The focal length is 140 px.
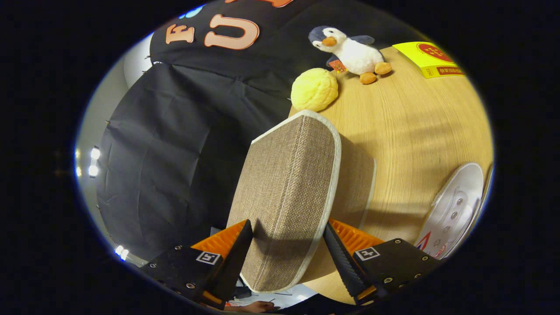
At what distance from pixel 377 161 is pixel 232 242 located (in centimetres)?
25.5

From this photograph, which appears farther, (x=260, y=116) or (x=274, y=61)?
(x=260, y=116)

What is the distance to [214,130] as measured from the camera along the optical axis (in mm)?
831

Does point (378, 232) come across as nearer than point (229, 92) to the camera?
Yes

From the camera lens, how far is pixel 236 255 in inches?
3.30

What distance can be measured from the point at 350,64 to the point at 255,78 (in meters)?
0.706

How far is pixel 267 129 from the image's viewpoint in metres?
0.913

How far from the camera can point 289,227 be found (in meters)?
0.113

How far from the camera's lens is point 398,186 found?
0.170 metres

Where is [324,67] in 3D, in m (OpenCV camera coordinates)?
(0.197, -0.547, 0.538)

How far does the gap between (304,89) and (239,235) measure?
394 mm

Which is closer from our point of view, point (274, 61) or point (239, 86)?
point (274, 61)

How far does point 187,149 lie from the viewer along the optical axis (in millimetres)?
769

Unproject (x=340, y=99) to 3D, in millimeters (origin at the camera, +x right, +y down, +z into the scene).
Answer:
(161, -213, 355)

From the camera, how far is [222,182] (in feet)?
2.883

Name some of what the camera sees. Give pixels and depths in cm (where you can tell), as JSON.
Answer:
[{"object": "beige woven-fabric storage box lid", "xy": [288, 192], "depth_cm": 12.0}, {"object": "grey-and-white penguin plush toy", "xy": [350, 52]}, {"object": "yellow book", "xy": [428, 59]}, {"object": "light wooden table", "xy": [420, 127]}, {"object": "white lace-up shoe", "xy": [455, 210]}, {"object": "yellow round plush ball", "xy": [314, 89], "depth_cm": 32.8}]

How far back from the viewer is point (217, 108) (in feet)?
2.707

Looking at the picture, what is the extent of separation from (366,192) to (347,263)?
16.1 cm
